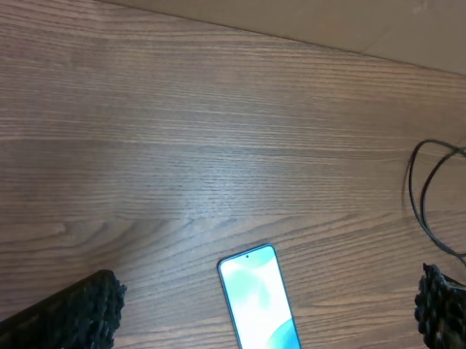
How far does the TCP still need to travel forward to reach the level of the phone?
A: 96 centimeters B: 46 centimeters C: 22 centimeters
C
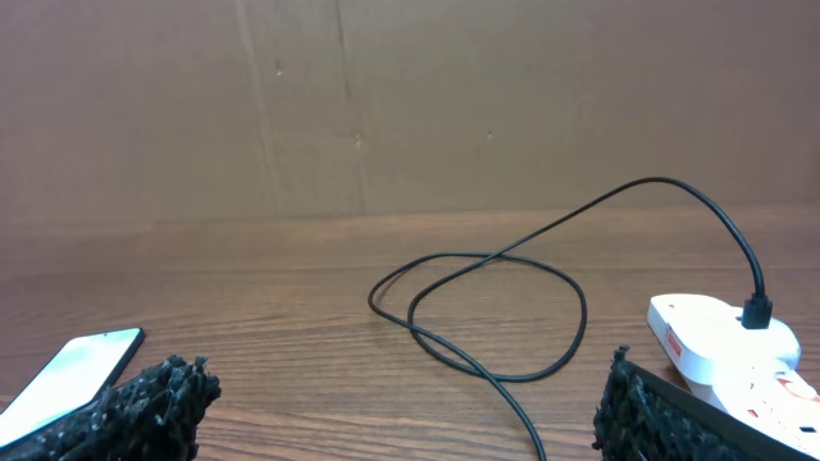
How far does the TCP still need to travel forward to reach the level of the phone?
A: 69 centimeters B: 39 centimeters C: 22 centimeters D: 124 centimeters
C
